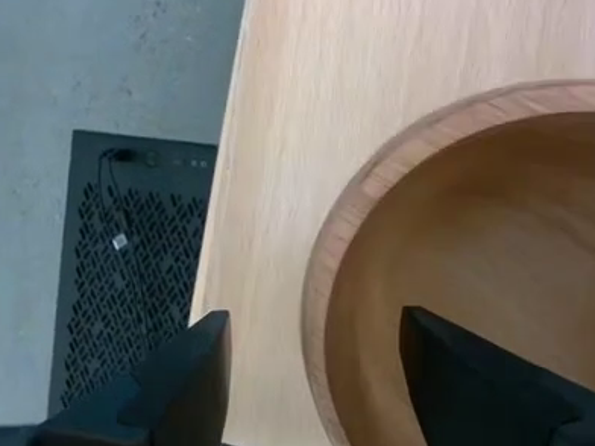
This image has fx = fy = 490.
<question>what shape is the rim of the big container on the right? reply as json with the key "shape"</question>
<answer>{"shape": "round"}</answer>
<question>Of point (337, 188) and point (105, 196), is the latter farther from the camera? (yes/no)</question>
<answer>Yes.</answer>
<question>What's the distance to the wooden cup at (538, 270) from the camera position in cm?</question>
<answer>14.0 cm from the camera.</answer>
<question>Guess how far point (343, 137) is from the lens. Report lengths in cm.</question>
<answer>14.9 cm or so.</answer>
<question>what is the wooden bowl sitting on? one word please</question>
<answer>table</answer>
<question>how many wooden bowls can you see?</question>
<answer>just one</answer>
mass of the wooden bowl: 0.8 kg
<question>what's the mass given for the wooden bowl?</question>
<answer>0.8 kg</answer>
